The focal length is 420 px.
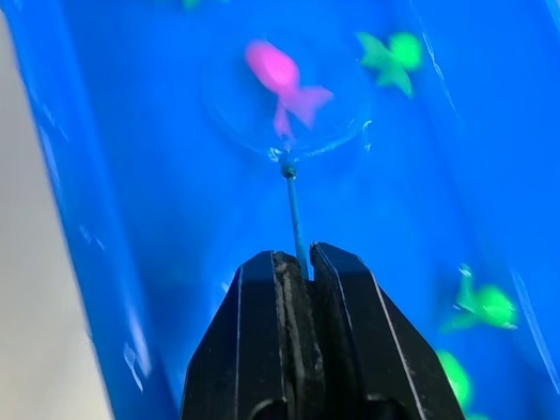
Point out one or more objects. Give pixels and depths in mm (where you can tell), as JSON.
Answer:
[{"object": "net", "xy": [291, 124]}, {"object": "pink fish", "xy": [281, 76], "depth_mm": 157}]

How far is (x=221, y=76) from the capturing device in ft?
0.504

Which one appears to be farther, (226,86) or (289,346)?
(226,86)

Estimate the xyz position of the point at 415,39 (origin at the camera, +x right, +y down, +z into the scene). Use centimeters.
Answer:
(5.8, -7.4, 18.2)

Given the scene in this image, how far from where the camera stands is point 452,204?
17.5cm

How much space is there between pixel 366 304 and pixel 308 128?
0.340ft

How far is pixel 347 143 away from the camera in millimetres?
167

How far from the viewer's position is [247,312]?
0.066m

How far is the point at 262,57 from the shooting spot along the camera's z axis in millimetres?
156

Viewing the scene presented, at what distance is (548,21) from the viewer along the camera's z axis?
0.148 m

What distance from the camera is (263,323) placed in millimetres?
63

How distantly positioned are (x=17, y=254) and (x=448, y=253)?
0.155m

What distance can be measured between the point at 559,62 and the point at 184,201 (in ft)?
0.454

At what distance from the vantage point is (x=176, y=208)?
138 mm

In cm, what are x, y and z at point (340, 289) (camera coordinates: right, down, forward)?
(1.0, 1.3, 6.9)

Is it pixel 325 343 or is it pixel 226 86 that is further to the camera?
pixel 226 86

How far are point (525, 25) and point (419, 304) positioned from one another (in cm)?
10.9
